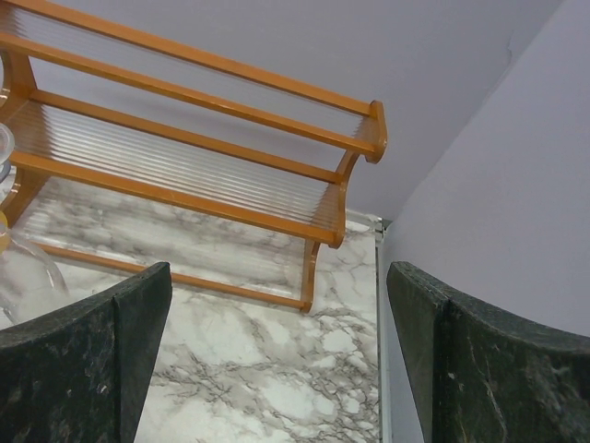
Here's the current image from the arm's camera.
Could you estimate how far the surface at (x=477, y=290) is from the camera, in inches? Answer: 19.2
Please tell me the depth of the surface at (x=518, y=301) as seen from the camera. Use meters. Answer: 0.417
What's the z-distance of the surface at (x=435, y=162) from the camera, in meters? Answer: 0.687
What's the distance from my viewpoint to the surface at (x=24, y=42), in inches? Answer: 14.9
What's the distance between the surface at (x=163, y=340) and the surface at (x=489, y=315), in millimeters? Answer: 514
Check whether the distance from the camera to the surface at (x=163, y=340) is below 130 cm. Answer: yes
